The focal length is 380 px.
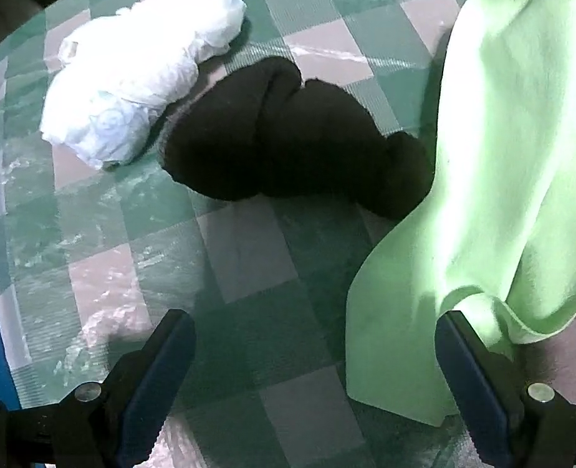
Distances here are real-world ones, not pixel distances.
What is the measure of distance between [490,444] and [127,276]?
134mm

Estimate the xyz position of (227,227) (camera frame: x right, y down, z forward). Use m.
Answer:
(-0.023, -0.002, 0.144)

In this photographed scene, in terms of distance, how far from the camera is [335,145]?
117 mm

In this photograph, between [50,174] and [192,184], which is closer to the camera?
[192,184]

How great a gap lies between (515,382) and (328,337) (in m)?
0.073

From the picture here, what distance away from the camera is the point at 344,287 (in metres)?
0.138

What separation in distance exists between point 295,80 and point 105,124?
70 mm

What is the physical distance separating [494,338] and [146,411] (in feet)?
0.348

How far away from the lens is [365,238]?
0.140 metres

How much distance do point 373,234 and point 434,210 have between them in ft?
0.099

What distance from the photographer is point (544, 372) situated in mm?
109

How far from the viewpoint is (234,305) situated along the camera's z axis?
0.139 metres

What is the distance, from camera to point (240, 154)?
11.4 cm

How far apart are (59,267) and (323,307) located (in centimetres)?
11.0

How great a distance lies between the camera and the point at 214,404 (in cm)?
13.1

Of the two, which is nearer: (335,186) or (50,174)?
(335,186)

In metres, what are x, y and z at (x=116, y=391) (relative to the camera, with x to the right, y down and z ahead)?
(-0.039, 0.036, 0.075)

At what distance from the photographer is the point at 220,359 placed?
0.442ft

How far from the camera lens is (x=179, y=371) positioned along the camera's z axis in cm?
10.0

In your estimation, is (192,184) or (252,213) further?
(252,213)

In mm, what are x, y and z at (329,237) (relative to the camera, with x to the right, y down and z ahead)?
(15, 1, 142)
